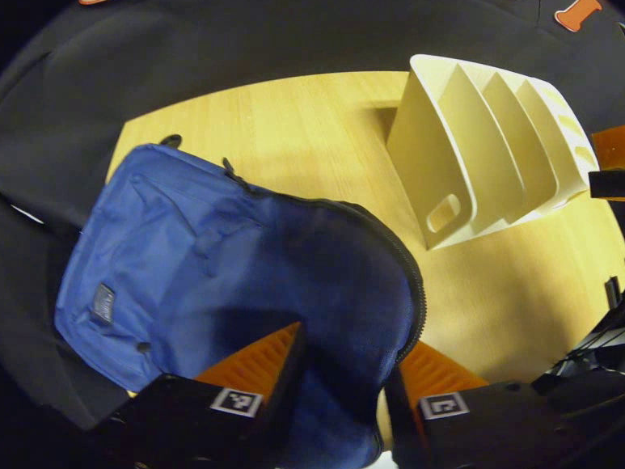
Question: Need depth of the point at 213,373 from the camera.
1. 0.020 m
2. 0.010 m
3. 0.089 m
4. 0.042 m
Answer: 3

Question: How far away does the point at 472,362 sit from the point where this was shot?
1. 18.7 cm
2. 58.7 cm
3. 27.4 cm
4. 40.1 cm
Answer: 3

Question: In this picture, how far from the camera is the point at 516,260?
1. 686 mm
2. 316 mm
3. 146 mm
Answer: 2

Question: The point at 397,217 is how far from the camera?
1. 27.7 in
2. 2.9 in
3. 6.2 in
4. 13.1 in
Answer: 4

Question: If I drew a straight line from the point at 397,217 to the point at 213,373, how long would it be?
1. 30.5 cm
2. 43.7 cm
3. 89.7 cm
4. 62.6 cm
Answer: 1

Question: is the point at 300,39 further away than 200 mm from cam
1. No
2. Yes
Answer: 2

